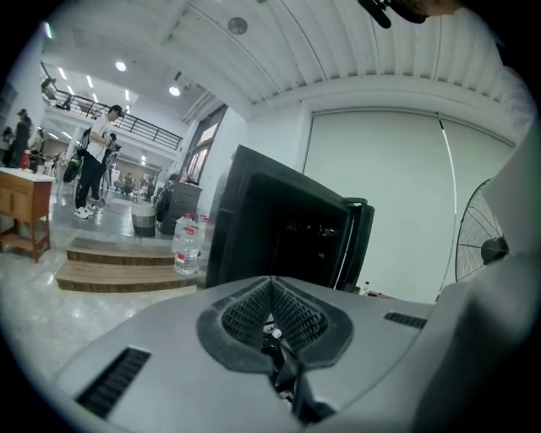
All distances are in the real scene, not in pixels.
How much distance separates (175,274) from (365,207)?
1.814 meters

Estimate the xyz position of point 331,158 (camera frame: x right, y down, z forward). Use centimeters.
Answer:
(77.1, -71.0, 147.7)

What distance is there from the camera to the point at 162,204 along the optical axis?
1.513 m

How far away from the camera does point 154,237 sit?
146.7 centimetres

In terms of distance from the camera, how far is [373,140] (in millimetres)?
1189

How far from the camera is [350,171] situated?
52.39 inches

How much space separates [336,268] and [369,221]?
0.597ft

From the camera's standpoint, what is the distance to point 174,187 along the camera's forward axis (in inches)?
71.09

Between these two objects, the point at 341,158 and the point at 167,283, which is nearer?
the point at 167,283

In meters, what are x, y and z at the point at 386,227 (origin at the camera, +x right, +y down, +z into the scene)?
(1.172, 0.133, 1.043)

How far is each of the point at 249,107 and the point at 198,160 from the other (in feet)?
10.142

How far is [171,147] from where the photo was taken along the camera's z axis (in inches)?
209.08

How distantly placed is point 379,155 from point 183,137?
830.4 cm

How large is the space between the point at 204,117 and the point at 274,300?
7746 mm

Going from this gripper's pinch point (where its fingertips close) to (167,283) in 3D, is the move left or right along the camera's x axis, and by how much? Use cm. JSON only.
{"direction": "left", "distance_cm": 111.5}

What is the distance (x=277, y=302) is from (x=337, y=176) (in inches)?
63.94

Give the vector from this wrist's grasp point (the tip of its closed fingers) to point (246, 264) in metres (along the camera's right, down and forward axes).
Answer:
(-0.123, 0.178, 0.451)

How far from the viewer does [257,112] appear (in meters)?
2.145

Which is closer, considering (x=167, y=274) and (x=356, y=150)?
(x=167, y=274)

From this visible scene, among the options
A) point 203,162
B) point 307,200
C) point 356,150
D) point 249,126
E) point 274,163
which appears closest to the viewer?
point 274,163

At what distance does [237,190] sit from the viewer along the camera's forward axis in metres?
0.209

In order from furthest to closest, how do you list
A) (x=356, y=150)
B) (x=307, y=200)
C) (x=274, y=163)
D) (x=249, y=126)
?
(x=249, y=126) > (x=356, y=150) > (x=307, y=200) > (x=274, y=163)

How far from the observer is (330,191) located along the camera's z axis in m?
0.324

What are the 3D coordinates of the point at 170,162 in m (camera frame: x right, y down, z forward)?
(-5.353, -2.717, 5.497)

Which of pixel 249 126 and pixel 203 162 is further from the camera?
pixel 203 162

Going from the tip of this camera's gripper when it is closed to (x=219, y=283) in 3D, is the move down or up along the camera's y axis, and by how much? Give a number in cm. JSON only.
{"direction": "down", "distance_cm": 6.8}

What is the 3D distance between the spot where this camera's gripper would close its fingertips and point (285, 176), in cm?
19.4
